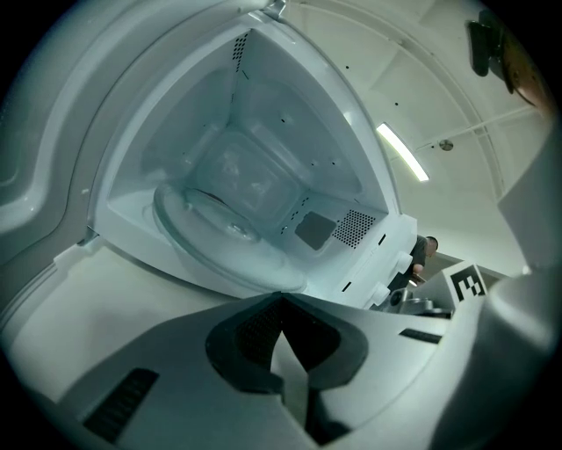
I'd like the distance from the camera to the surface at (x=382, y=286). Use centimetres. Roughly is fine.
19 centimetres.
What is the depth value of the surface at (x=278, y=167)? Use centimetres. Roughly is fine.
34 centimetres.
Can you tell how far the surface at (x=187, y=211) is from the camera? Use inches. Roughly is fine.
6 inches.
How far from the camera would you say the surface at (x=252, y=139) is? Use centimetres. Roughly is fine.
28 centimetres.
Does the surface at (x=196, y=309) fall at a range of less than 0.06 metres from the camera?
No.
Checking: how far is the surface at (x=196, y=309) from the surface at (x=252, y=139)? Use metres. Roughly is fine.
0.34 metres.
